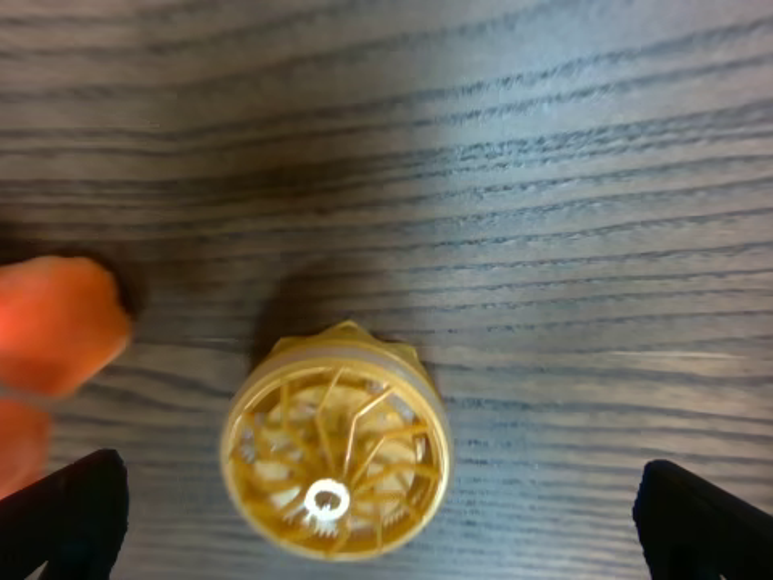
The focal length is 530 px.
Would the gripper have to move left or right to meet the orange toy at pixel (31, 314)?

left

How far ahead of the fingertips is the orange toy at pixel (31, 314), measured along the gripper's pointing direction? (Unit: cm) No need to be exact.

2

In the end effector frame, what up/down move lines me up with the orange toy at pixel (31, 314)? (Unit: cm) No need to be exact.

up by 2

